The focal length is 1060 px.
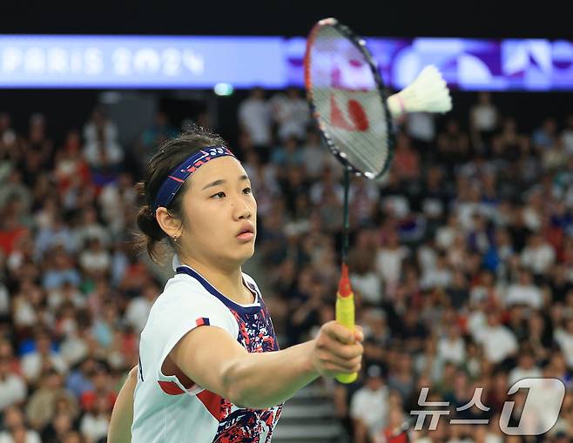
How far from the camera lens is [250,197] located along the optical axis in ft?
10.6

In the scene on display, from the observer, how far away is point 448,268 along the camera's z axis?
13.0 m

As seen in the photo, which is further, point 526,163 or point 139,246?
point 526,163

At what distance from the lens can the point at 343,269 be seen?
2533mm

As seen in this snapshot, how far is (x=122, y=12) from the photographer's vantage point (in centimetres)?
1405

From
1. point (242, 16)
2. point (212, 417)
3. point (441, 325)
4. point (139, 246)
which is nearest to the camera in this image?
point (212, 417)

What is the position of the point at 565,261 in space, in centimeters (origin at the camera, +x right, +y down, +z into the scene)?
(358, 51, 1355)

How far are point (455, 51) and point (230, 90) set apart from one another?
165 inches

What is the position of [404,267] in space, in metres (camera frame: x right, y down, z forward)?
(1.44, 0.56, 12.90)

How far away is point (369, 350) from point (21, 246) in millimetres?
4465

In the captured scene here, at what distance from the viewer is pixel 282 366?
8.34 feet

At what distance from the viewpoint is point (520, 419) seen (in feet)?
30.7

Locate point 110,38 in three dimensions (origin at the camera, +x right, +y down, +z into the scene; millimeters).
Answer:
(-2304, -2390, 13797)

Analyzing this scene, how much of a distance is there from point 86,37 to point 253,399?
11.8 m

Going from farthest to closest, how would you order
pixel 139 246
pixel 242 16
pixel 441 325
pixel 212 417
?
pixel 242 16
pixel 441 325
pixel 139 246
pixel 212 417

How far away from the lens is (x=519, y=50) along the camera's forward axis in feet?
47.8

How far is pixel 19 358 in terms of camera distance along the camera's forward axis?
11.2 m

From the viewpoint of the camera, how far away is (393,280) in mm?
12844

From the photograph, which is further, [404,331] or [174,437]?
[404,331]

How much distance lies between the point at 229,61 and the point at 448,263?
3.92 meters

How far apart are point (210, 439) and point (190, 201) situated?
71 centimetres

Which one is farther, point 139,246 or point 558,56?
point 558,56

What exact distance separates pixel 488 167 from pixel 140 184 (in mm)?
12345
